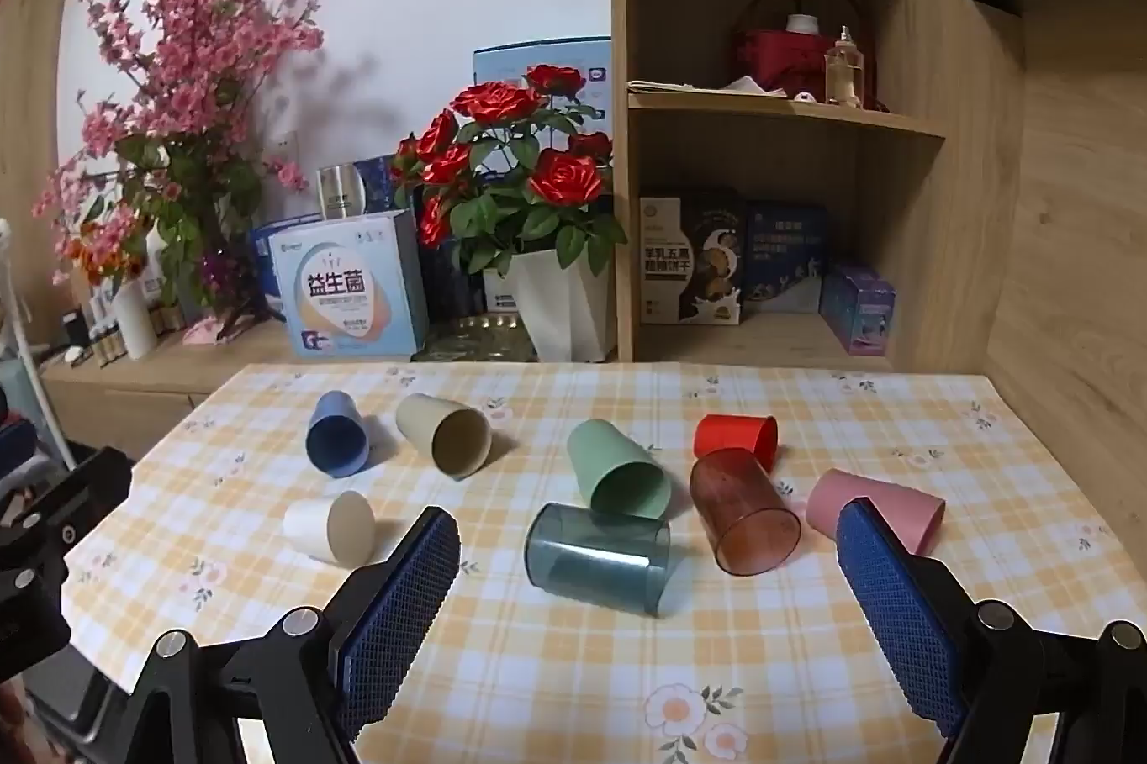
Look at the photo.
[request] What depth would a depth sensor at the camera report for the green cup at (611, 454) in cm? Say it as you would aloud.
[reply] Forty-one centimetres.
[request] teleop here, will the brown cup at (752, 529) fit between the pads at 9 centimetres open? Write 1 for yes and 0 for no.
[reply] 1
[request] Which is nearer to us in this shot, the teal cup at (607, 560) or the blue cup at (336, 434)?
[reply] The teal cup.
[request] How much distance separates the camera from the white cup at (331, 529) in cm? Say it as you would aloud.
[reply] Thirty-four centimetres.
